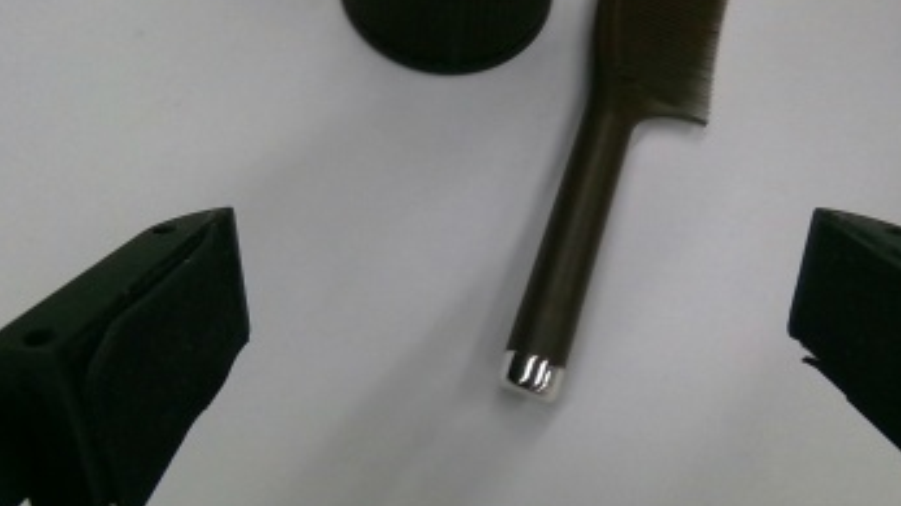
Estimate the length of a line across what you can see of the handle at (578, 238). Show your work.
Physical size ≈ 1.7 cm
Endpoints: (546, 229), (599, 245)
Apparent size = sqrt((599 - 546)^2 + (245 - 229)^2) = 55 px
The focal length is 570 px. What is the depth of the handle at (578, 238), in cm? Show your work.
Depth = focal length * physical size / apparent size = 570 * 1.7 / 55 = 17.6 cm
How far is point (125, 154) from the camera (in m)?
0.192
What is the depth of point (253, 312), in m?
0.181
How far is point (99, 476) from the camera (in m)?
0.061
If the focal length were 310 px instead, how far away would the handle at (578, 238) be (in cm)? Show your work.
Depth = focal length * physical size / apparent size = 310 * 1.7 / 55 = 9.6 cm
